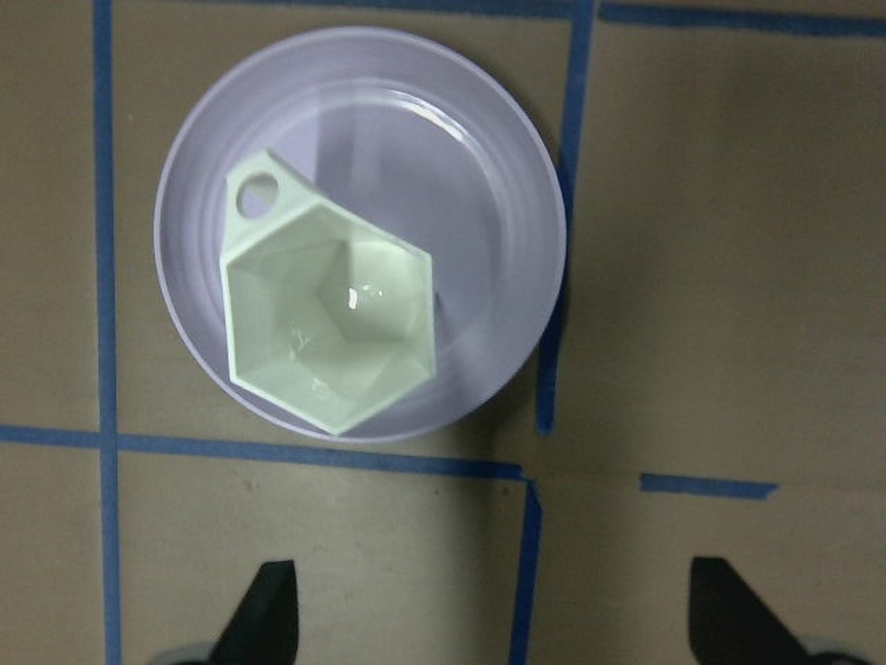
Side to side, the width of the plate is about 0.20 m.
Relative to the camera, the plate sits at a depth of 0.32 m.
